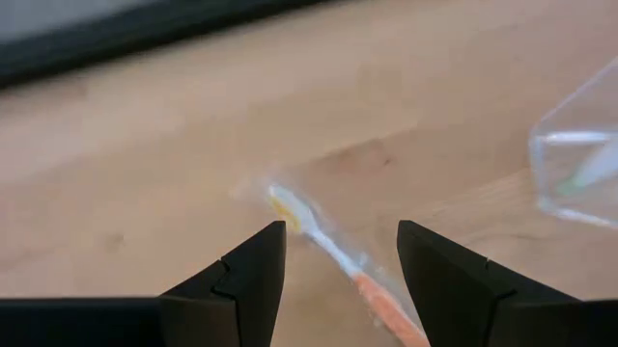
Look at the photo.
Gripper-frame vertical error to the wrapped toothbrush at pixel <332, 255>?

Down 4.1 cm.

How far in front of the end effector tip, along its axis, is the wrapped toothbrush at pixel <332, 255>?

Approximately 4.6 cm.

